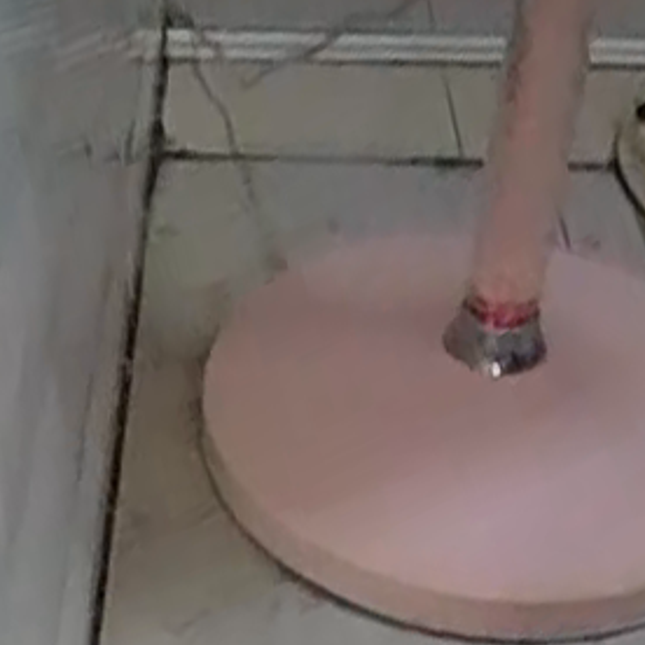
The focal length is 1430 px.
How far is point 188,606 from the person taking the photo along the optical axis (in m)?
0.77

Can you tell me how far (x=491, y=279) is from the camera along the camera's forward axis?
2.661 feet

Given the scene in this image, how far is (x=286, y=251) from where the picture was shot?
3.342 ft

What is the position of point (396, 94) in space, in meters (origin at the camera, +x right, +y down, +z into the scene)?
(0.068, -0.211, 1.350)

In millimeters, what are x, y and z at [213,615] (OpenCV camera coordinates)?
(-58, 157, 754)

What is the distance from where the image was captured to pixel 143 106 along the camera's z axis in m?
1.25

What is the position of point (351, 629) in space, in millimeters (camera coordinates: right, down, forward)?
(15, 159, 732)

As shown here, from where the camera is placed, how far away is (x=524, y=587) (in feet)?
2.44

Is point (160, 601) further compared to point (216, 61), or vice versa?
point (216, 61)

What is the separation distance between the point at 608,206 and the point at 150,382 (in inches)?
18.25

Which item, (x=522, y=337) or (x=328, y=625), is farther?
(x=522, y=337)

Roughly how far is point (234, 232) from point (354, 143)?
204 millimetres

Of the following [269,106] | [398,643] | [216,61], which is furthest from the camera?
[216,61]

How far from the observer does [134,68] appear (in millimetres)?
1242

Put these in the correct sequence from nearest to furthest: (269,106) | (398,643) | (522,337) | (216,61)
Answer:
(398,643)
(522,337)
(269,106)
(216,61)

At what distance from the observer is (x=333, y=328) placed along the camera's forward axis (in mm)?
925

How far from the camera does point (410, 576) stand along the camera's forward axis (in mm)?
733

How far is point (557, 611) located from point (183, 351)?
309 mm

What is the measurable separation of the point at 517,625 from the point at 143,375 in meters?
0.30

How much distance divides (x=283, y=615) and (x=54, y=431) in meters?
0.24

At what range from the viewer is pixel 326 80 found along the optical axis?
125.5 cm

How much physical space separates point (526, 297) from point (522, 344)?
1.09 inches
